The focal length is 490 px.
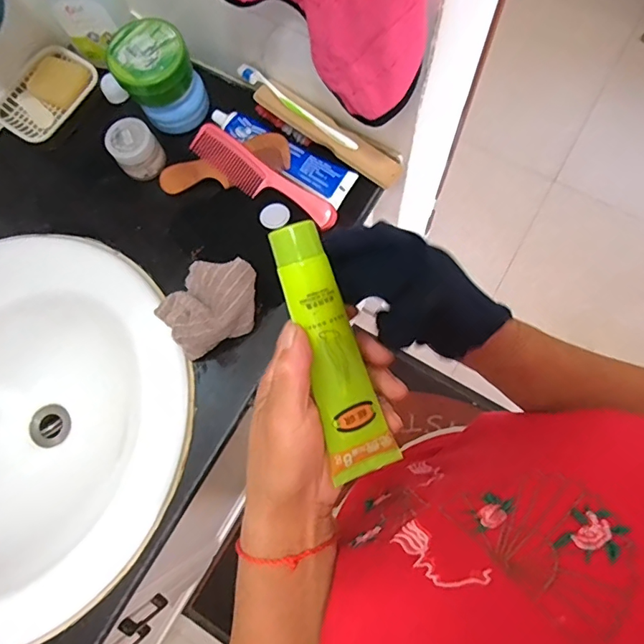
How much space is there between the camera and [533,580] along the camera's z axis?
0.209 metres

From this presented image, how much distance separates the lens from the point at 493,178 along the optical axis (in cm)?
152.8

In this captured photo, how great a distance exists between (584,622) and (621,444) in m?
0.101

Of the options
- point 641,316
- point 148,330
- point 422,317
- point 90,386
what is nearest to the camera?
point 422,317

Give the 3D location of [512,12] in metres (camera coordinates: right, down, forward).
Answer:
(0.634, -1.030, 1.627)

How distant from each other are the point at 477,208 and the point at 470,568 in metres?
1.417

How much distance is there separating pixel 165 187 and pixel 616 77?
5.270ft

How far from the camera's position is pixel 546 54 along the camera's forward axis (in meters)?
1.613

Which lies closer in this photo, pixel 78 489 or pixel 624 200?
pixel 78 489

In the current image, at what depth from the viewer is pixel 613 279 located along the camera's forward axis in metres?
1.426

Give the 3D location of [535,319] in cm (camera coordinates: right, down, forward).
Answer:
(62.3, -0.7, 142.6)

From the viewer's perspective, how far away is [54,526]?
689mm

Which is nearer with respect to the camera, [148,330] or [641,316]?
[148,330]

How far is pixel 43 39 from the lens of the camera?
2.256ft

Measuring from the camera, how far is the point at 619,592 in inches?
7.42

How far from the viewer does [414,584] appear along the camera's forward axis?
0.229 metres

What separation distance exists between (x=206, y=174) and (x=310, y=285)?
0.431m

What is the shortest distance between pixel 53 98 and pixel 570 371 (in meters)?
0.728

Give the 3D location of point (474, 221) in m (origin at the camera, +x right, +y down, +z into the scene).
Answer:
(0.465, -0.305, 1.491)

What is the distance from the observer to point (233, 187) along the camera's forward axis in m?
0.634

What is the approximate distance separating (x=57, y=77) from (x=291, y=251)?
616 millimetres

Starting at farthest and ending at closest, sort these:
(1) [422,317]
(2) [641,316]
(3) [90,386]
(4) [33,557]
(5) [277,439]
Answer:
(2) [641,316] → (3) [90,386] → (4) [33,557] → (1) [422,317] → (5) [277,439]
